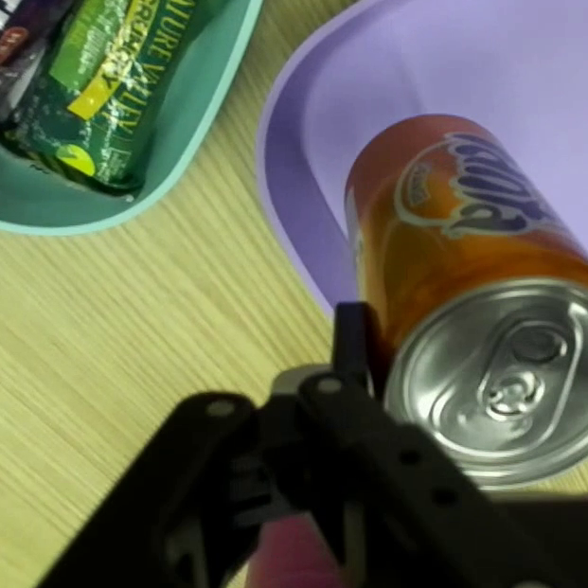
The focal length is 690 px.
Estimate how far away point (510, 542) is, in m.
0.076
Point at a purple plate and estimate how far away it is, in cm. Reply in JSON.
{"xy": [555, 37], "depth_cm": 26.3}
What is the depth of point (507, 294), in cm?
13.6
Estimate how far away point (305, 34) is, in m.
0.259
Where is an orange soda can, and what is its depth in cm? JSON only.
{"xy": [451, 207], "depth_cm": 16.1}
